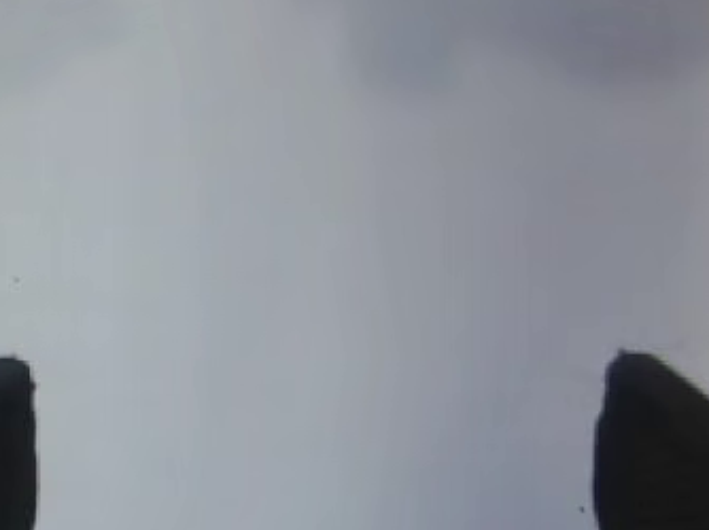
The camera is 10 inches above the table.
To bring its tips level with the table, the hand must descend 6 inches.
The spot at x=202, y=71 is 0 inches above the table.
